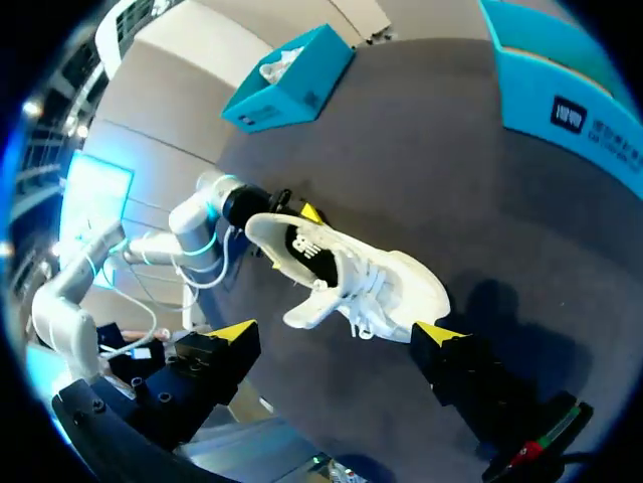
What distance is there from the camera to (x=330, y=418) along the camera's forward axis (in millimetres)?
280

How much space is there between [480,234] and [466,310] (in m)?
0.097

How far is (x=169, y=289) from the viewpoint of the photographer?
1.663 m

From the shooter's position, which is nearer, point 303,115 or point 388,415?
point 388,415

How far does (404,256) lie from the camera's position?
0.869 ft

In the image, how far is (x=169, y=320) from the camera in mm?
1823

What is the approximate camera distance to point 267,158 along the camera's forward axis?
0.527 meters

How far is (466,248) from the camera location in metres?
0.232

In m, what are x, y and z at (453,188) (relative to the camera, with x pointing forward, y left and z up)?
(0.253, -0.164, 0.082)

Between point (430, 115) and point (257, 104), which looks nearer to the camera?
point (430, 115)

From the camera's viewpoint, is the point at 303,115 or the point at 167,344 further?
the point at 167,344

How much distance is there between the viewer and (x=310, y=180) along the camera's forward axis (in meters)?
0.408

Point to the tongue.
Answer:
(303,311)

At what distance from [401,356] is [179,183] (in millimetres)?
2039

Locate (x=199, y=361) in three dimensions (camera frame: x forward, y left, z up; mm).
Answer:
(60, 53, -44)

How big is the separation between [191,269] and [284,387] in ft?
1.218

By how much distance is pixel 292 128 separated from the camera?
1.626 ft

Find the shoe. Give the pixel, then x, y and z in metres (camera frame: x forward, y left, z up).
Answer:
[343,273], at (0.203, -0.007, -0.025)

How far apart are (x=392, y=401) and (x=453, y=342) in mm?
243
